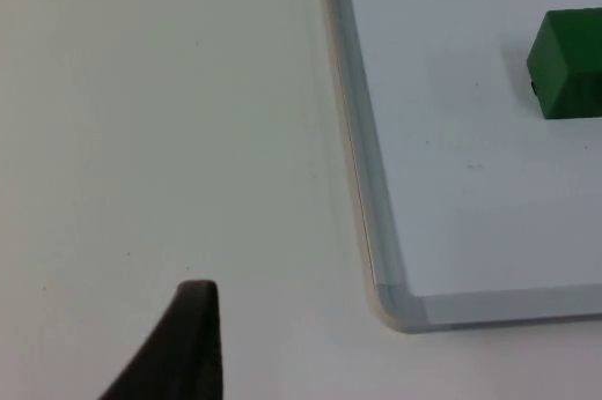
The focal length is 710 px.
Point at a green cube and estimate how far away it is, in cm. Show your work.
Position in the image: (564, 61)
Edge pixels: (564, 10), (564, 118)
Span in pixels = 118 - 10 = 108 px
Real span: about 6.6 cm
Distance from the camera = focal length * real span / span in pixels = 710 * 6.6 / 108 = 43.4 cm
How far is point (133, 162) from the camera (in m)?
0.451
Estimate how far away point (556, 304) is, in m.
0.380
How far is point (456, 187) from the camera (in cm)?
42.6
